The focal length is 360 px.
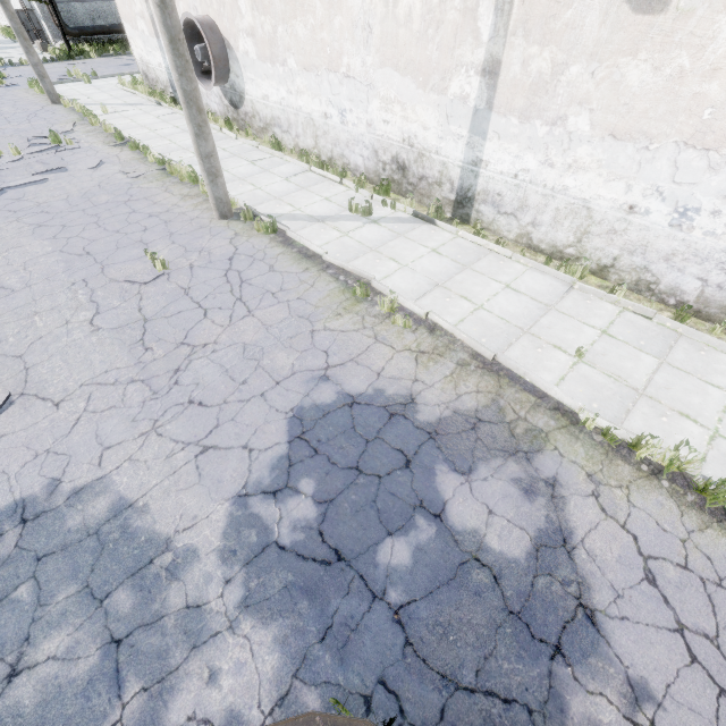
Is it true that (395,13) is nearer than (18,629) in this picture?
No

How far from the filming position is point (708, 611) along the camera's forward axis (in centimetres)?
378

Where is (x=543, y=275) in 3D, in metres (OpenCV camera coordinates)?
(3.92, -1.91, 7.87)

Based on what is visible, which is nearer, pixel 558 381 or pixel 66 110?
pixel 558 381

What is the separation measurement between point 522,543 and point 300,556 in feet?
8.45

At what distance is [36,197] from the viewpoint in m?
10.6

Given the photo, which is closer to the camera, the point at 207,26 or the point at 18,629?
the point at 18,629

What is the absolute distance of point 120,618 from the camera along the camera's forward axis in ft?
12.3

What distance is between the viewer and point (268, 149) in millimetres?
13180

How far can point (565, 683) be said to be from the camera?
3.40 metres

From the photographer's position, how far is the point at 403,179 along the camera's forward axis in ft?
34.0

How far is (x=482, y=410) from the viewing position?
18.1ft

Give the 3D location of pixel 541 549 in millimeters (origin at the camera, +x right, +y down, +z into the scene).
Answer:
(2059, 2151, 4184)

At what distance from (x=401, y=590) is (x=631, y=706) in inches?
87.3

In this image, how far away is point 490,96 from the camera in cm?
762

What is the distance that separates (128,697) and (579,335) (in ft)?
25.6

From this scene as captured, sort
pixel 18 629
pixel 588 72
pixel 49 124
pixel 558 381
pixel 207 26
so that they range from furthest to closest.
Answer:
1. pixel 49 124
2. pixel 207 26
3. pixel 588 72
4. pixel 558 381
5. pixel 18 629

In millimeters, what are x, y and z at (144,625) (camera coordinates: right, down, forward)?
(-2223, 2673, 3695)

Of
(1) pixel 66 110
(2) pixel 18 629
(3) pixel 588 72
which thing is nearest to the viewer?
(2) pixel 18 629

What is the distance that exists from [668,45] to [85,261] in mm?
11604

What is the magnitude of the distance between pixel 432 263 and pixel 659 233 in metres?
4.20

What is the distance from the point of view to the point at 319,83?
10797 mm

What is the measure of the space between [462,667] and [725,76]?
332 inches
